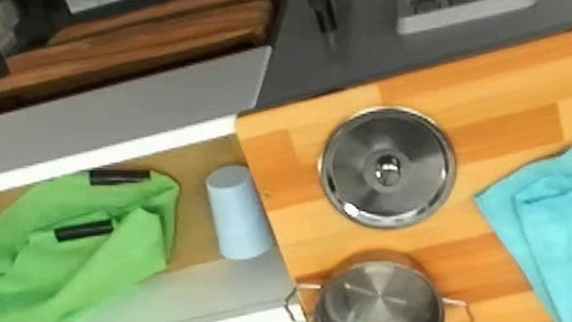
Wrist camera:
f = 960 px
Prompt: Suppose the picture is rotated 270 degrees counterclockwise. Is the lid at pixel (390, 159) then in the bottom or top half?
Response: bottom

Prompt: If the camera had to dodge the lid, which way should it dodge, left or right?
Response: left

